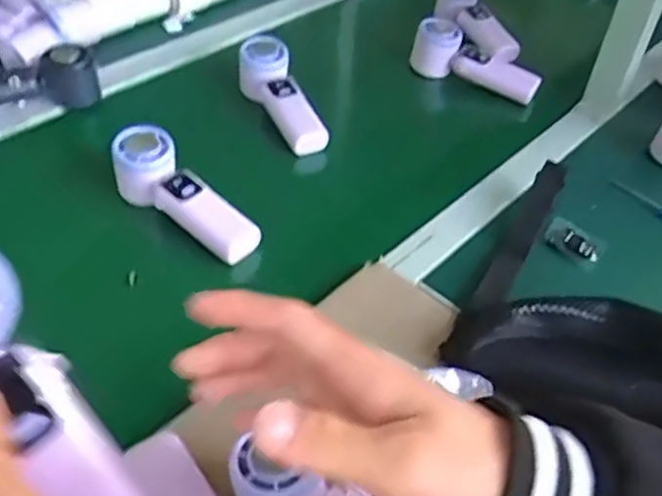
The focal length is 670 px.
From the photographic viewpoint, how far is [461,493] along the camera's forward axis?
24.7 cm

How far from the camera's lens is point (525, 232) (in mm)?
643

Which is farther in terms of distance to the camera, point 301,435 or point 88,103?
point 88,103

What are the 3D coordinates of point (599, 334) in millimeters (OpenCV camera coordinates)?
(204, 66, 506)

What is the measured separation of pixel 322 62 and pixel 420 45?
0.874 feet

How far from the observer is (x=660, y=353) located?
0.486 m

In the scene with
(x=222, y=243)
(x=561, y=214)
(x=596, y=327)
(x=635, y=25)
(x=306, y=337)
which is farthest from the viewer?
(x=635, y=25)

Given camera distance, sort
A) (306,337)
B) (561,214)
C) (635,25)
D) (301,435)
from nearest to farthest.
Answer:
(301,435) < (306,337) < (561,214) < (635,25)

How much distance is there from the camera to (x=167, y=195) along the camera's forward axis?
0.613 meters

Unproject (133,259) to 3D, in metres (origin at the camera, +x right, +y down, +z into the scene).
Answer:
(-0.238, 0.014, 0.814)

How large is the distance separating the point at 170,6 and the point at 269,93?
0.246 m

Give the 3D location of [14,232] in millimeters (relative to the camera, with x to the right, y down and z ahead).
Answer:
(-350, -17, 745)

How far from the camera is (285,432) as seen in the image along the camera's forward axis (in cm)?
24.6

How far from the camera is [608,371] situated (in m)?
0.490

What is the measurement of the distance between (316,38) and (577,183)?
52.2 centimetres

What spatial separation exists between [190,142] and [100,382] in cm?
30.9

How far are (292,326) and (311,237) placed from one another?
594 millimetres

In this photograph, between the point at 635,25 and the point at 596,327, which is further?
the point at 635,25

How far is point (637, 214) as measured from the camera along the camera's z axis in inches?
27.15

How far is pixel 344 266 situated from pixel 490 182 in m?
0.245

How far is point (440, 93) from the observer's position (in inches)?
34.23

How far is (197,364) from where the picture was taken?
31.1 cm

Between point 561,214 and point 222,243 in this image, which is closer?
point 222,243
